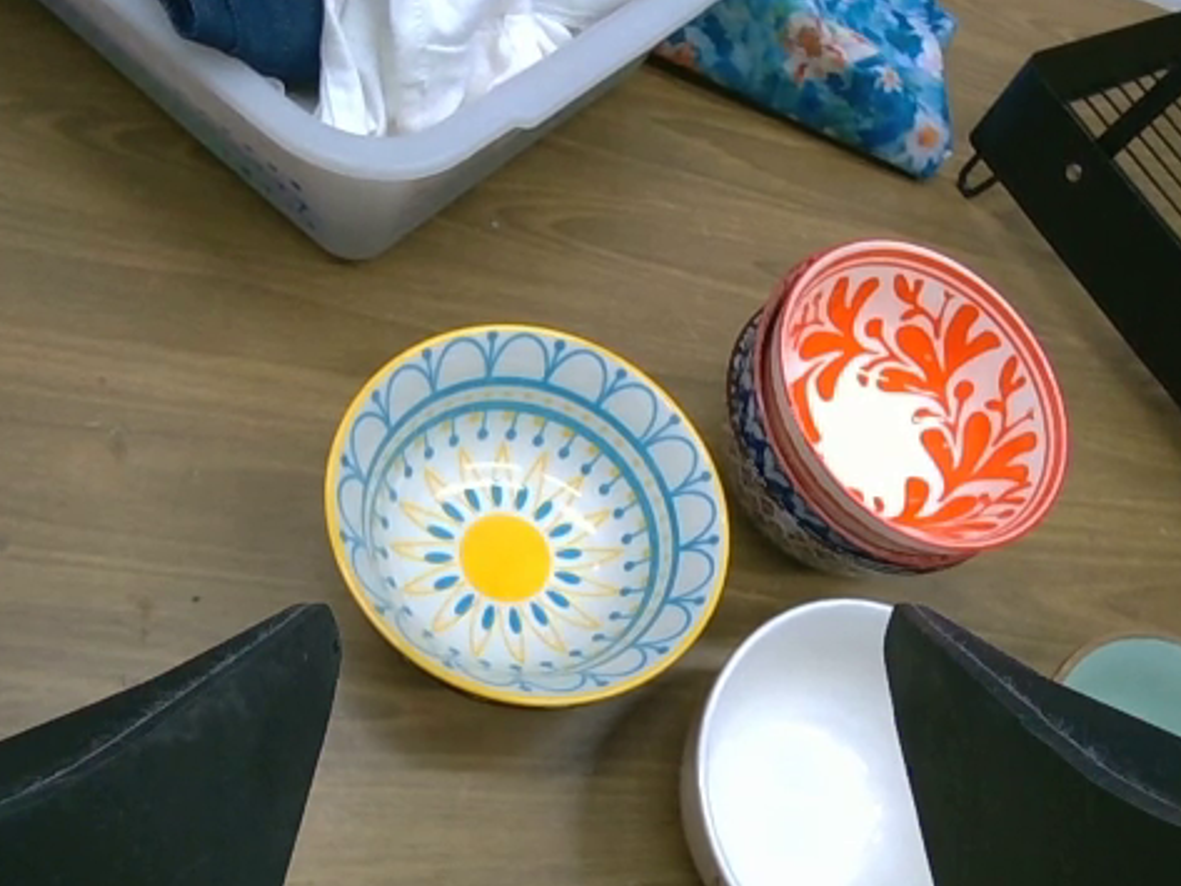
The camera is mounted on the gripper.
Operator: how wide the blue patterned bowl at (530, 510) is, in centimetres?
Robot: ~12.1cm
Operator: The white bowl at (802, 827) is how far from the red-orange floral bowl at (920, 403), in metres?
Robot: ~0.164m
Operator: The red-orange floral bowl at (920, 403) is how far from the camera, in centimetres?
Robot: ~37.5cm
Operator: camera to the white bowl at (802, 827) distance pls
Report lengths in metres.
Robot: ~0.333m
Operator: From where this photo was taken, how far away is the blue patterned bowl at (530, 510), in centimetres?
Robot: ~33.5cm
